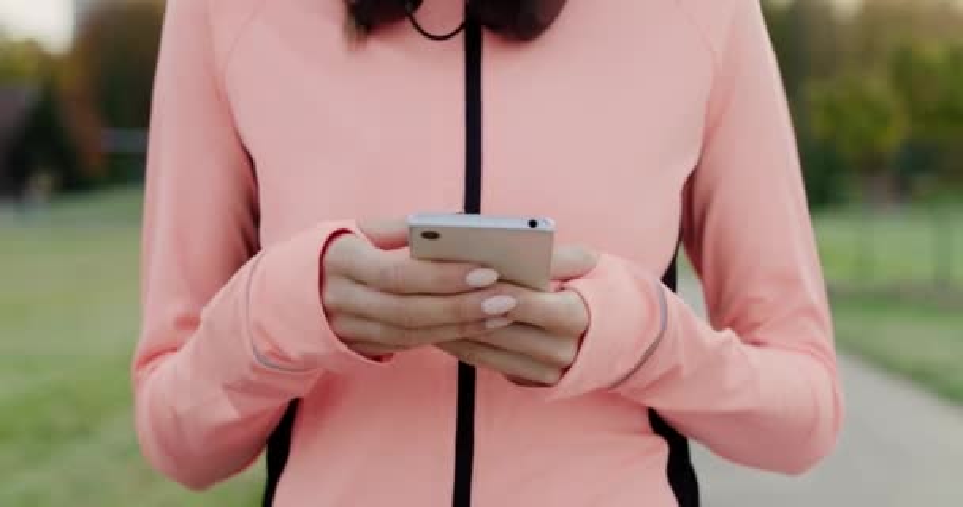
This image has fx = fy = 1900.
- How far is the white smartphone from where the picture was taken?
- 94.3 cm
- Point (759,311) to the white smartphone at (488,244), how far?
- 26.7 cm
- If I'm looking through this camera, how far away is point (759,311)?
- 115.0 cm
- Between point (517,419) and point (187,268), what's the distance?
- 22.6 cm
- Estimate the camera's range to point (187,268).
- 115.0 cm
- What's the camera depth reading for point (517,419)?
- 108.4 cm
